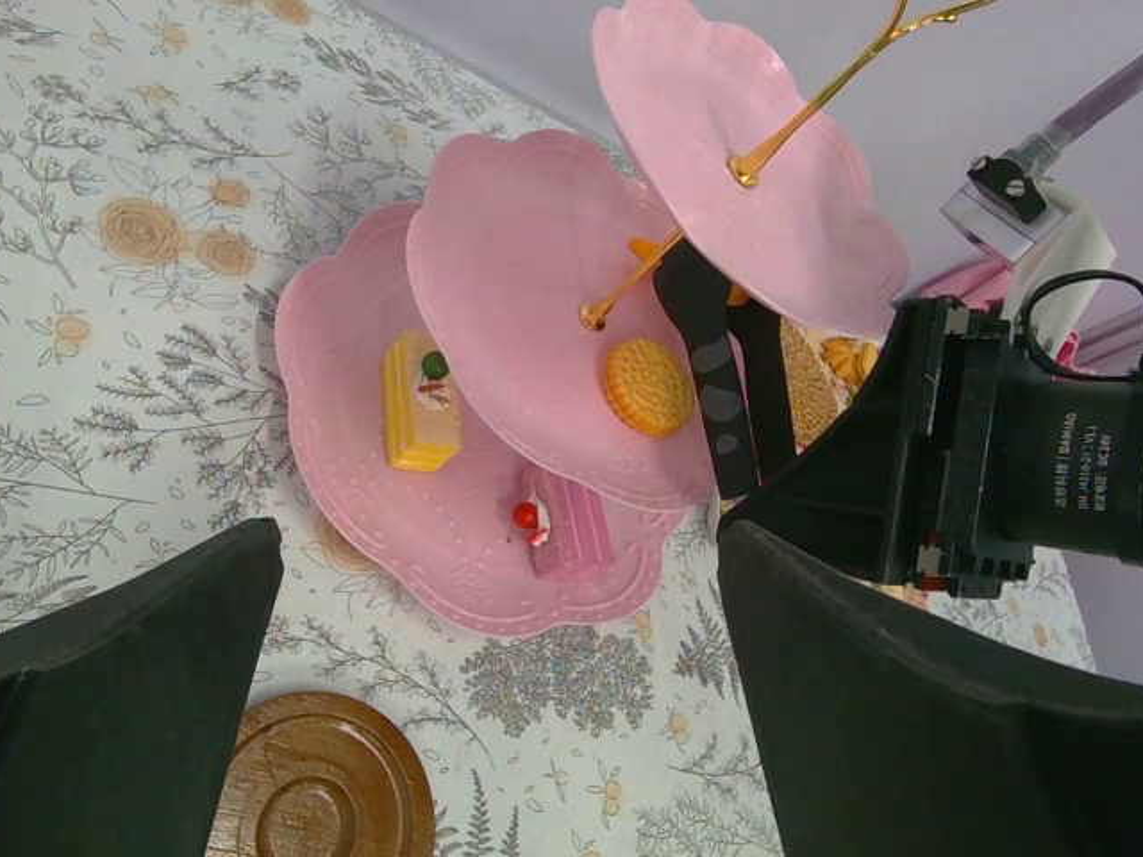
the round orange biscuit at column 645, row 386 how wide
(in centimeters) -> 4.7 cm, roughly.
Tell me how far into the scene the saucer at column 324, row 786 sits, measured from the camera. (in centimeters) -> Approximately 31.7 cm.
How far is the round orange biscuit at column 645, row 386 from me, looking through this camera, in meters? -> About 0.351 m from the camera.
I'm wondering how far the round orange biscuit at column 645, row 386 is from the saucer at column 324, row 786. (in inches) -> Roughly 8.7 in.
